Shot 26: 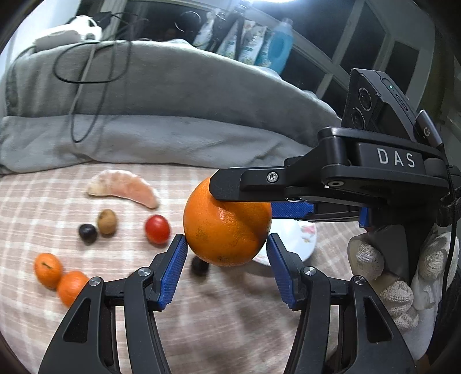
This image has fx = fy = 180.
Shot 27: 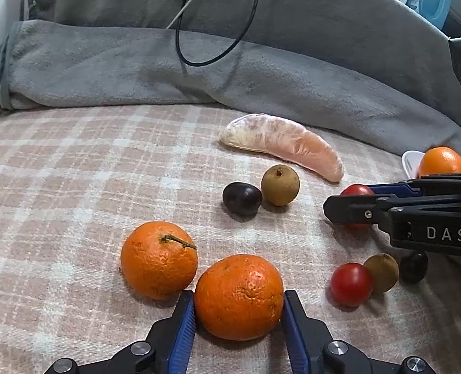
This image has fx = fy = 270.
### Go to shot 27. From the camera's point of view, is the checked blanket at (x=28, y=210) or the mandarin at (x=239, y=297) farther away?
The checked blanket

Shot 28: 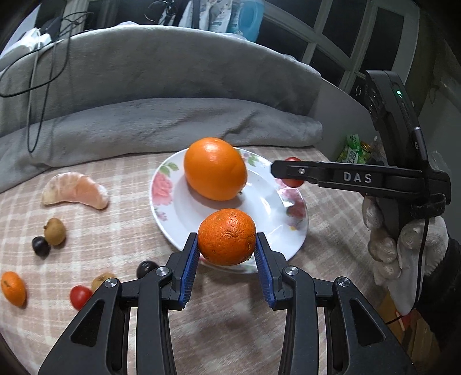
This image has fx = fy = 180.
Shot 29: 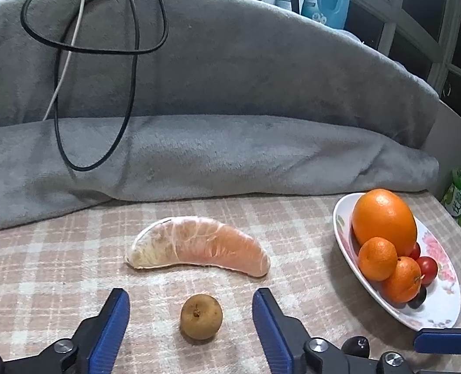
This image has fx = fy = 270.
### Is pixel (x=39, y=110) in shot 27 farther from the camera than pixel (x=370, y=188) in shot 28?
Yes

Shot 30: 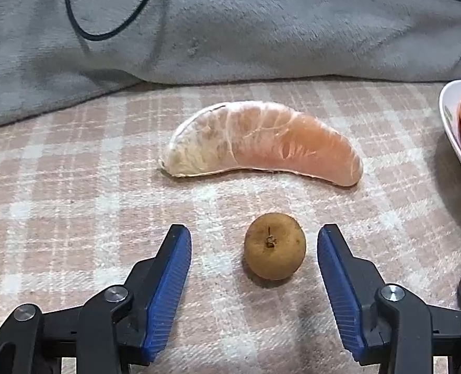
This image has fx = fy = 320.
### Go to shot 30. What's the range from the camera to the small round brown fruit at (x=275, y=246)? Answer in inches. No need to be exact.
~5 in

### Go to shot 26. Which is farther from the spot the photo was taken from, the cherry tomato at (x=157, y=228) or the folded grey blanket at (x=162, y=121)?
The folded grey blanket

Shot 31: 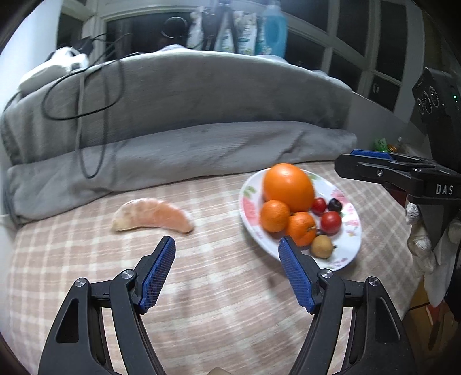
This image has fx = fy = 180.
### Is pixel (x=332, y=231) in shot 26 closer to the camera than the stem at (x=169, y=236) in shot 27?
No

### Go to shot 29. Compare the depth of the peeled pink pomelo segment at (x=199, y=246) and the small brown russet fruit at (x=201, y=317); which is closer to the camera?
The small brown russet fruit

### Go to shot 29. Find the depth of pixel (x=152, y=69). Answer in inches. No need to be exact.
~9 in

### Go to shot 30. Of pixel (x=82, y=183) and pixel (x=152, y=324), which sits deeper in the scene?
Pixel (x=82, y=183)

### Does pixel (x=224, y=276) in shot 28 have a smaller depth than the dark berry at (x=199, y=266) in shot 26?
Yes

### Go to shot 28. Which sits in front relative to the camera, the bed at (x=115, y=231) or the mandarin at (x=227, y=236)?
The mandarin

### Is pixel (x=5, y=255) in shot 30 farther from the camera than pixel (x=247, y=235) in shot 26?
Yes

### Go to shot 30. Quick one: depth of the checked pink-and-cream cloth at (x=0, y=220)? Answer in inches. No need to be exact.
~5 in

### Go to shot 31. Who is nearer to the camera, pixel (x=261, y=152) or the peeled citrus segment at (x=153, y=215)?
The peeled citrus segment at (x=153, y=215)

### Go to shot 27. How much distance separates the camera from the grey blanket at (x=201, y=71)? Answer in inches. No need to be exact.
~10 in

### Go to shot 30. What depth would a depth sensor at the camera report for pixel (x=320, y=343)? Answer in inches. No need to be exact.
~5 in

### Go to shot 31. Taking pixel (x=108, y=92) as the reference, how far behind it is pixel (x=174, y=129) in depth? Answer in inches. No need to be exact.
~4 in

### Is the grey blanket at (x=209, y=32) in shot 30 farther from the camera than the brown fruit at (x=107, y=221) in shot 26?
Yes

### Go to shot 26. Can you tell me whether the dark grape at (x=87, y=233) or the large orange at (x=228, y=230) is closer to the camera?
The large orange

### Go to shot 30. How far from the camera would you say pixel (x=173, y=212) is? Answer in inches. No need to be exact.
~6 in

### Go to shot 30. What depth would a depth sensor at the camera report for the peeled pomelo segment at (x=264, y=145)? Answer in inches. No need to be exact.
~7 in

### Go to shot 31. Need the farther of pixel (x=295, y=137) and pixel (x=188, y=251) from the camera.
Pixel (x=295, y=137)

